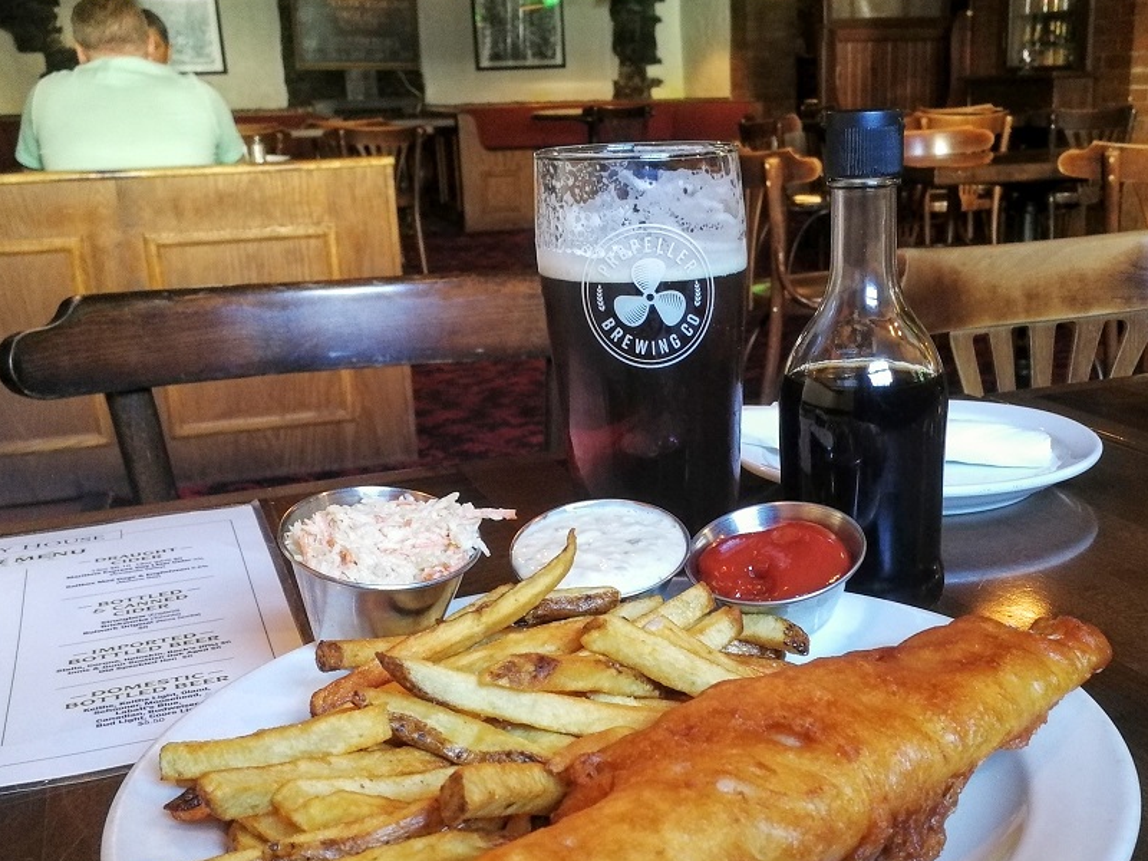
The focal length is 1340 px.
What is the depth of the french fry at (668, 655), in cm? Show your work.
Endpoints: (581, 637), (755, 673)
Real size: about 5.4 cm
Apparent size = sqrt((755 - 581)^2 + (673 - 637)^2) = 178 px
Distance = focal length * real size / apparent size = 1340 * 5.4 / 178 = 40.7 cm
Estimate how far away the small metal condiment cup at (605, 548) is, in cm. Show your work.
Endpoints: (517, 533), (686, 559)
Real size: about 6.2 cm
Apparent size = sqrt((686 - 517)^2 + (559 - 533)^2) = 171 px
Distance = focal length * real size / apparent size = 1340 * 6.2 / 171 = 48.6 cm
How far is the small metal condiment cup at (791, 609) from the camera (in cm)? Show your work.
Endpoints: (694, 535), (844, 590)
Real size: about 5.5 cm
Apparent size = sqrt((844 - 694)^2 + (590 - 535)^2) = 160 px
Distance = focal length * real size / apparent size = 1340 * 5.5 / 160 = 46.1 cm
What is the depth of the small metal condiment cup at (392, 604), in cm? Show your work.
Endpoints: (290, 556), (482, 556)
Real size: about 6.5 cm
Apparent size = 482 - 290 = 192 px
Distance = focal length * real size / apparent size = 1340 * 6.5 / 192 = 45.4 cm
